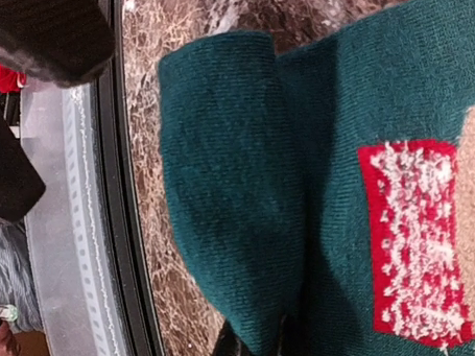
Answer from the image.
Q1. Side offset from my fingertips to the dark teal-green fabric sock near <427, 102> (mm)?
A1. 30 right

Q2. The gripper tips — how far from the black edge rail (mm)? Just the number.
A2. 145

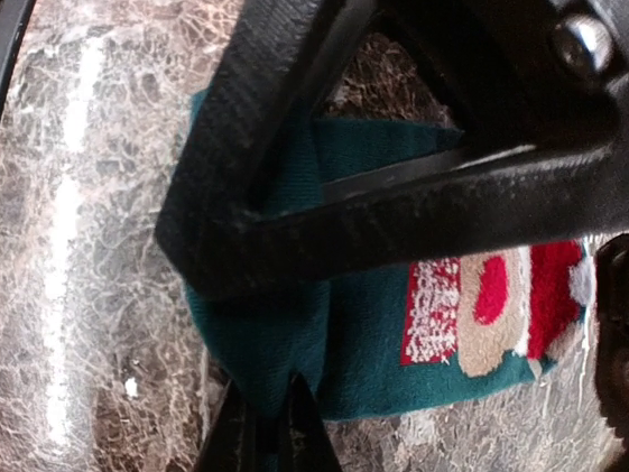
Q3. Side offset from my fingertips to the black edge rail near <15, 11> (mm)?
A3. 70 left

